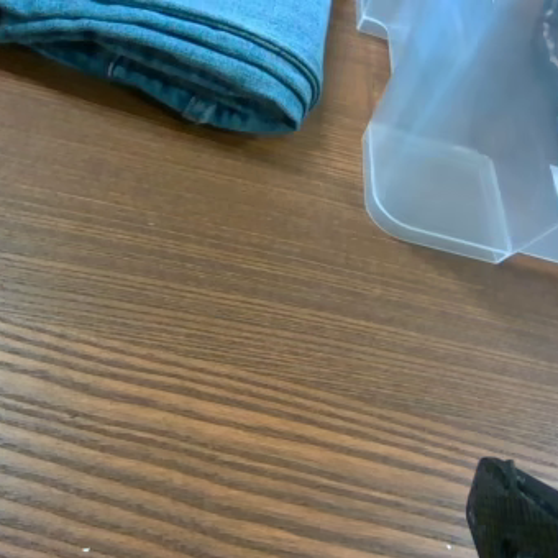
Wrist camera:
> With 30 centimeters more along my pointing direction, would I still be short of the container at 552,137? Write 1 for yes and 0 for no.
0
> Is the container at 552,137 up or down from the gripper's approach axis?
up
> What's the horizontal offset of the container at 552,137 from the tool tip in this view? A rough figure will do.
13 centimeters right
